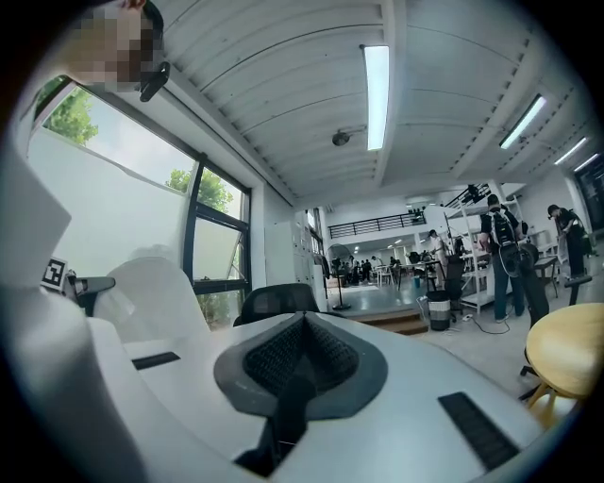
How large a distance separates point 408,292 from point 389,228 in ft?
7.28

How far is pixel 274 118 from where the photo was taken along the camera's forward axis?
1.33 m

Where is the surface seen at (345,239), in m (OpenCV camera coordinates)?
(1.438, -0.112, 4.945)

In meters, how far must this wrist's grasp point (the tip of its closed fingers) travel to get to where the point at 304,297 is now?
0.46

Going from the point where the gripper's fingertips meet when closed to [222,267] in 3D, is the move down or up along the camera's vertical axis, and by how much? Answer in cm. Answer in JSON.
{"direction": "down", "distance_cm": 26.4}

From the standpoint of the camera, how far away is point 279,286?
0.62 metres

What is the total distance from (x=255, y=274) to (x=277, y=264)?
39.0 cm

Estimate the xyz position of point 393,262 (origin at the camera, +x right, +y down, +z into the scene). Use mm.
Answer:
(3211, 749, 4720)

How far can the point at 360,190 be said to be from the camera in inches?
109.31

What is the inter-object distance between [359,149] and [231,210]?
7.042 feet

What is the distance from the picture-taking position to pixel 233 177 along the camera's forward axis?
6.127 ft

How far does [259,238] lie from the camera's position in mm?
1963

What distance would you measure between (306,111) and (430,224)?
4.86 m

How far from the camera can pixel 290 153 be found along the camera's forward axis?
6.341 ft

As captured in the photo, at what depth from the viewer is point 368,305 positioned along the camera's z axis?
3.00 metres

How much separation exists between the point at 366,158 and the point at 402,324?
2.83m

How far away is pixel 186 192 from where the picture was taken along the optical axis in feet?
3.92

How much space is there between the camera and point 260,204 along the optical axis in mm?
2058

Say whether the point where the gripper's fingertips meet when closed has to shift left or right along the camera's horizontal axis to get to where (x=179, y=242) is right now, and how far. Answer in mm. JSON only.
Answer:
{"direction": "left", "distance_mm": 1203}

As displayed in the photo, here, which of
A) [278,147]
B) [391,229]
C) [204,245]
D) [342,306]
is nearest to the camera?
[204,245]

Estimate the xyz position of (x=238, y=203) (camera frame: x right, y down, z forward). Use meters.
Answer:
(-1.059, -0.617, 2.087)

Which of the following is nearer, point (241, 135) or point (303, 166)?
point (241, 135)

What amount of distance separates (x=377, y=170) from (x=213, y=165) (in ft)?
8.54

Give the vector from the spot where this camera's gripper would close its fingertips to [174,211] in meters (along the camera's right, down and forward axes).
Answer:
(-1.261, -0.349, 0.967)

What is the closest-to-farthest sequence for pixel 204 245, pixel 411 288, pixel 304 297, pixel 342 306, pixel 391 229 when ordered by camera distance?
pixel 304 297
pixel 204 245
pixel 342 306
pixel 411 288
pixel 391 229

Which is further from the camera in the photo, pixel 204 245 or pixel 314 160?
pixel 314 160

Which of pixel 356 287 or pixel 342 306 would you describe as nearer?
pixel 342 306
